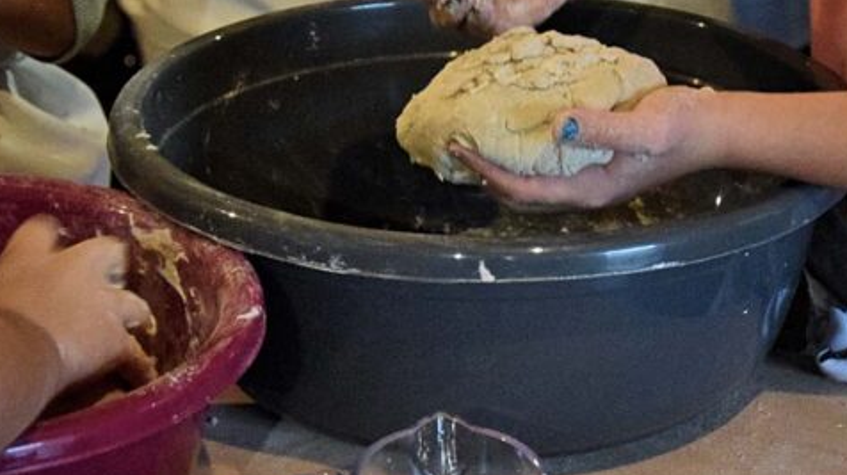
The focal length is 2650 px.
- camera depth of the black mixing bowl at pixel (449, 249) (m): 1.4
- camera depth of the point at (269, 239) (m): 1.4
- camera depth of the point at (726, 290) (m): 1.5
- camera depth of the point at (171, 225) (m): 1.4
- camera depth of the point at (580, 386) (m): 1.4
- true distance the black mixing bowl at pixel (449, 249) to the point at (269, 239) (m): 0.1
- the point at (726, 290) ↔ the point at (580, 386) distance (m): 0.1
